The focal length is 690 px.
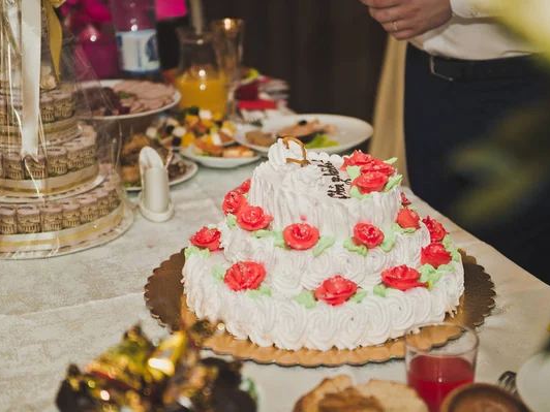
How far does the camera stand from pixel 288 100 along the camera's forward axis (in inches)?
220

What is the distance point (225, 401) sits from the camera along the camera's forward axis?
1024 millimetres

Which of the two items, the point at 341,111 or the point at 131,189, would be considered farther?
the point at 341,111

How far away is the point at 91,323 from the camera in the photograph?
1.52m

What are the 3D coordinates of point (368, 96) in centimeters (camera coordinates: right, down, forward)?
(68, -79, 502)

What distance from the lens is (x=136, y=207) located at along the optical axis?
216 centimetres

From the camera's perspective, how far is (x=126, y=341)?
103 centimetres

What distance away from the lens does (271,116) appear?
3.05m

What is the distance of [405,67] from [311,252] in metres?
1.68

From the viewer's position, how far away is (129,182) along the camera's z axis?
2.27m

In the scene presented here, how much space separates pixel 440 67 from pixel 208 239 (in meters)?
1.30

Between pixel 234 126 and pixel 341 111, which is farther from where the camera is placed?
pixel 341 111

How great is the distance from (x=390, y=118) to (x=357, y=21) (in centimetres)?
106

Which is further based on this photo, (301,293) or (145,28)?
(145,28)

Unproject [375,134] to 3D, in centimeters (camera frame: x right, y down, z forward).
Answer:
(62, -44, 424)

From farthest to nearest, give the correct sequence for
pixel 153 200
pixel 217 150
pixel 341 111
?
pixel 341 111 → pixel 217 150 → pixel 153 200

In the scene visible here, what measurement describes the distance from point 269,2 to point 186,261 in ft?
14.8

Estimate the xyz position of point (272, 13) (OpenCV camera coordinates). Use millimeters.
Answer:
(-21, -1571, 5677)

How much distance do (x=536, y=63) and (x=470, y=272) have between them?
1.26 m

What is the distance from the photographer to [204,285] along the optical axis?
1.43 metres

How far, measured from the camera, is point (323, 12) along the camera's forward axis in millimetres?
5108

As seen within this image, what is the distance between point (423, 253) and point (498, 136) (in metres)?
1.06

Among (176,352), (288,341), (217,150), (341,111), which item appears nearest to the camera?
(176,352)
